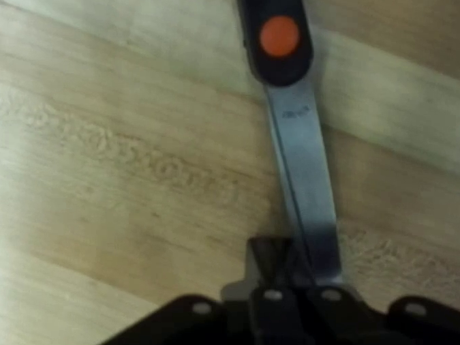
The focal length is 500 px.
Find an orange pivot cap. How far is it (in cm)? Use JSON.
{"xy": [279, 35], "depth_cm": 14.4}
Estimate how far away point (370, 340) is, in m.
0.101
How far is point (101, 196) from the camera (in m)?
0.175
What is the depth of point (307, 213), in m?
0.163
